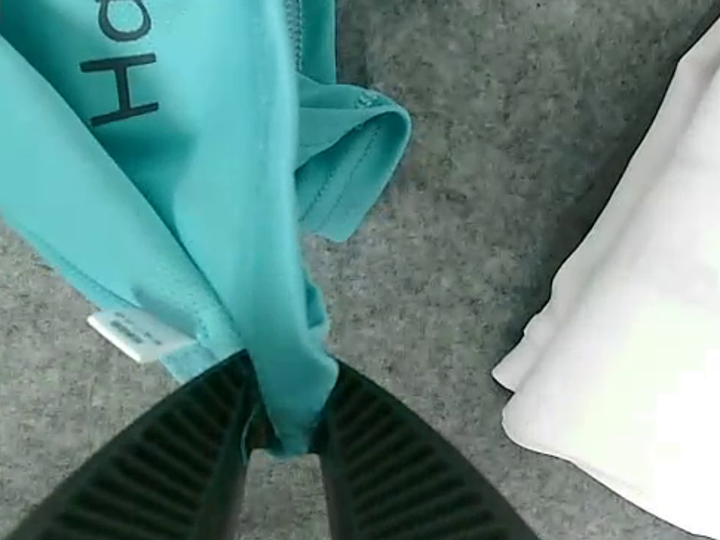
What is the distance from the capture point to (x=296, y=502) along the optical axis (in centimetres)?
25.7

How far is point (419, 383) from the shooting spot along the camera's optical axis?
25.2cm

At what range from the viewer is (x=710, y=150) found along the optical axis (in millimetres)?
200

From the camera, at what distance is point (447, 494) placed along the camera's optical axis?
3.68 inches

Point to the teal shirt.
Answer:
(27,119)

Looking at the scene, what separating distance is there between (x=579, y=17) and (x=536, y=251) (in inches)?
3.19

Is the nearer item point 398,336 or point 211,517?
point 211,517

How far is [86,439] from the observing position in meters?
0.242

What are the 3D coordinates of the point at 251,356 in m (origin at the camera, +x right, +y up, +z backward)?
(-0.021, -0.017, -0.127)

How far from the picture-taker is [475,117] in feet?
0.756

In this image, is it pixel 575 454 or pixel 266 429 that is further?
pixel 575 454

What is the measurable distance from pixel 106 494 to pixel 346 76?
0.167 meters

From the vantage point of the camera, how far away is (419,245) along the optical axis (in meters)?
0.239

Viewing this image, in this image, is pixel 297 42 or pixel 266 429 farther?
pixel 297 42

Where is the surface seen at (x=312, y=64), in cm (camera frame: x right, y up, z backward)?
(-1.5, 6.6, -21.4)

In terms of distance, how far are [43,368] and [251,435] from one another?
0.150 m

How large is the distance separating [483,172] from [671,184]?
60 millimetres

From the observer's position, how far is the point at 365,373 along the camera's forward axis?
248 mm
